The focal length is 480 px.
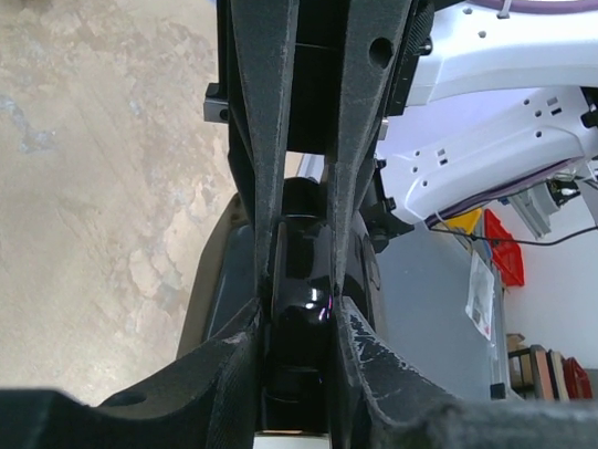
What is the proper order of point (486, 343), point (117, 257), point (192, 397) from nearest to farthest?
point (192, 397) → point (117, 257) → point (486, 343)

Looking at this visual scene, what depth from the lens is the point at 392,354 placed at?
0.323 ft

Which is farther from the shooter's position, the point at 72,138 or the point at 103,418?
the point at 72,138

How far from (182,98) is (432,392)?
51.7cm

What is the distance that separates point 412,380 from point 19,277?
0.347 m

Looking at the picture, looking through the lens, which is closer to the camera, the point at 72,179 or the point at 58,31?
the point at 72,179

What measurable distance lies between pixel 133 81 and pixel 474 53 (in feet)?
1.165

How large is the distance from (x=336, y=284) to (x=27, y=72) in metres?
0.394

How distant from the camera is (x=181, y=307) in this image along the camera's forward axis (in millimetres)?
439

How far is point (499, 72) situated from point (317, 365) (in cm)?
24.9

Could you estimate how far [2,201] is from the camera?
36.3 centimetres

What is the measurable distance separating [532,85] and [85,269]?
36.3 cm

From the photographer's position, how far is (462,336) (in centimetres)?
80.3

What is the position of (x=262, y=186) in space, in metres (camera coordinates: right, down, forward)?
(-0.011, -0.012, 0.149)

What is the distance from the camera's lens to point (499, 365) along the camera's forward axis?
2.853 feet

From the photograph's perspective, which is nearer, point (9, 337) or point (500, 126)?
point (9, 337)

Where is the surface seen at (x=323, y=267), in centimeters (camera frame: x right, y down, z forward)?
(0.7, 1.3, 14.2)

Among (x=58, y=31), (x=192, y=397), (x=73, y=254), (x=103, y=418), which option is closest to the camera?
(x=103, y=418)

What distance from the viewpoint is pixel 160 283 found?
0.434 meters

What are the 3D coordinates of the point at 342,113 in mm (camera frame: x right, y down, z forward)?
(14, -35, 149)

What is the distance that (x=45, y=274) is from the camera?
36.6 centimetres

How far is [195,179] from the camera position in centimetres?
51.0

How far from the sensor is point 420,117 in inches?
30.27
